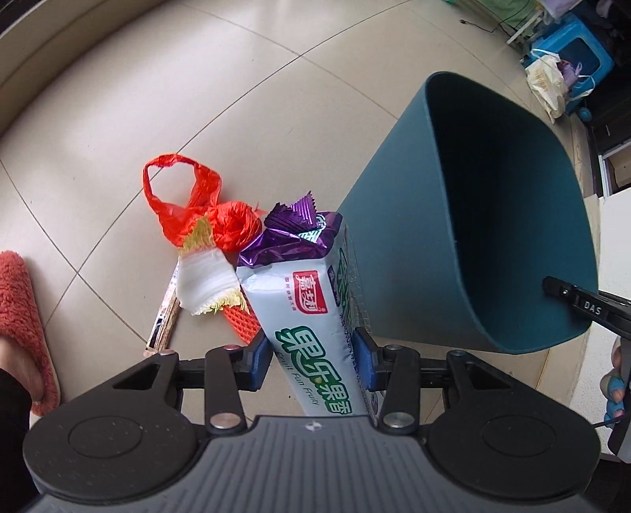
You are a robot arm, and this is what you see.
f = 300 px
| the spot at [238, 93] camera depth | 46.0 centimetres. |
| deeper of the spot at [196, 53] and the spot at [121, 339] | The spot at [196, 53]. |
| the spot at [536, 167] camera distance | 25.3 centimetres. |
